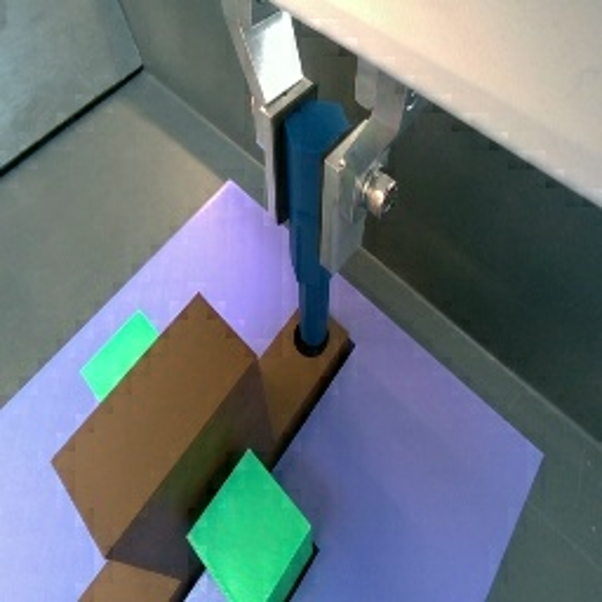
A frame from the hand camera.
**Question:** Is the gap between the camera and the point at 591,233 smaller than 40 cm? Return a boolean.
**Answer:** True

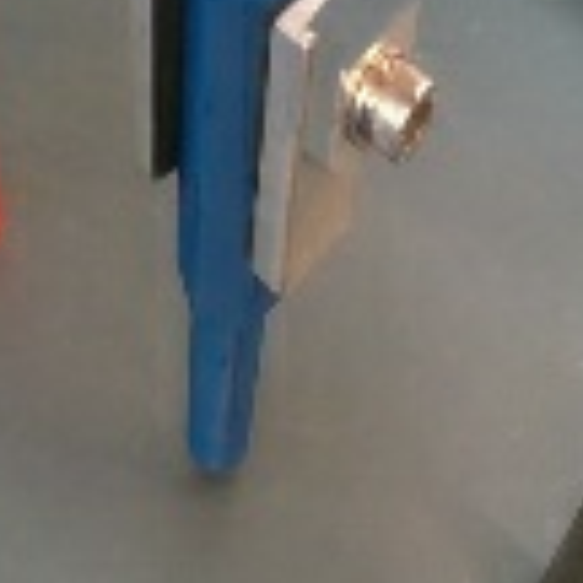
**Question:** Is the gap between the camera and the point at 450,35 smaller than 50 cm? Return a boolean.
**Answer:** True

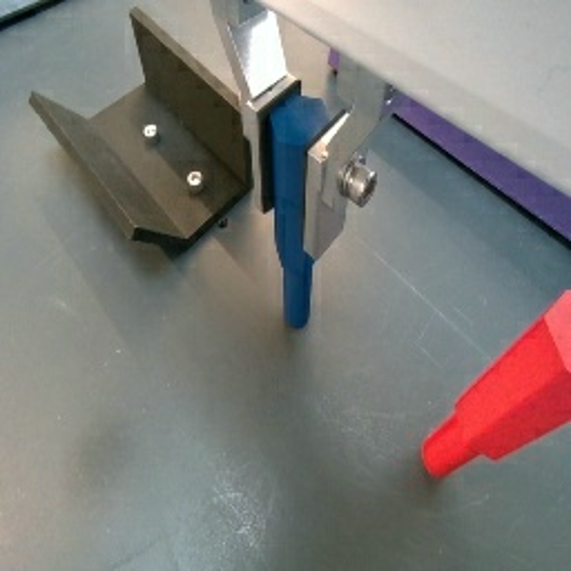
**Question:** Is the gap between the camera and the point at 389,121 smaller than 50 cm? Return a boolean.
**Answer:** True

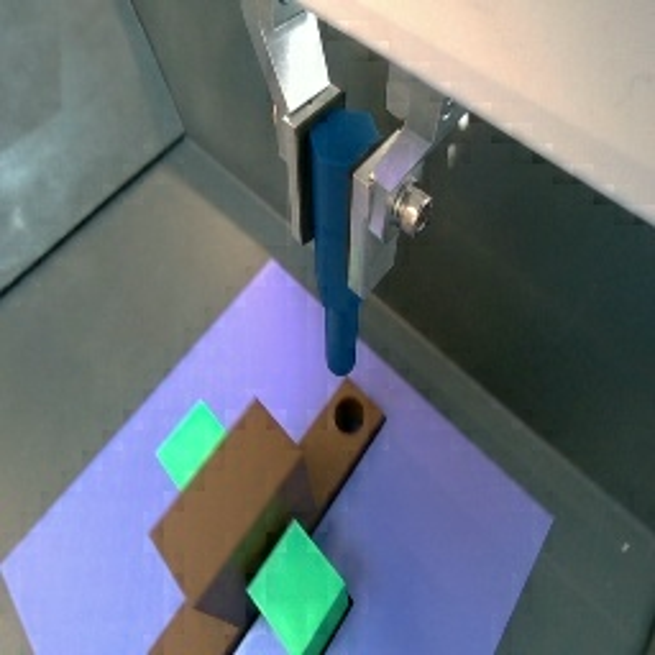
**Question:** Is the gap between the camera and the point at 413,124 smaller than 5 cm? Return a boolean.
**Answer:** False

